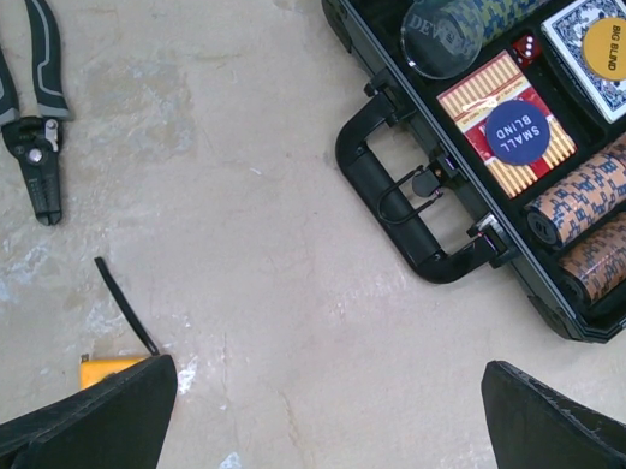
<question>What would you say the width of the blue round button is?</question>
<answer>0.048 metres</answer>
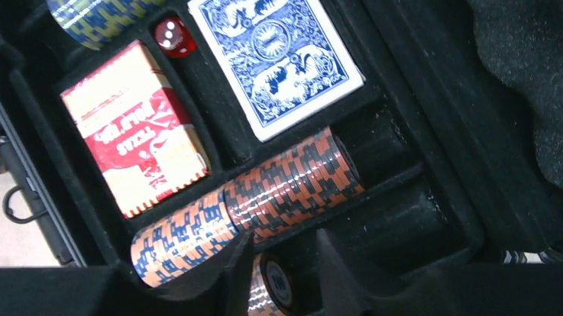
<question>What would you say the width of the red die is?</question>
<answer>0.019 metres</answer>
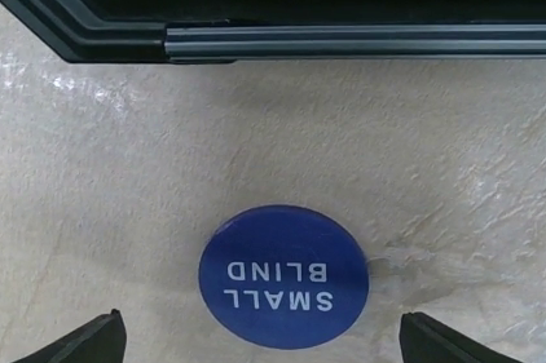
<question>What would you say the width of the blue button is?</question>
<answer>0.048 metres</answer>
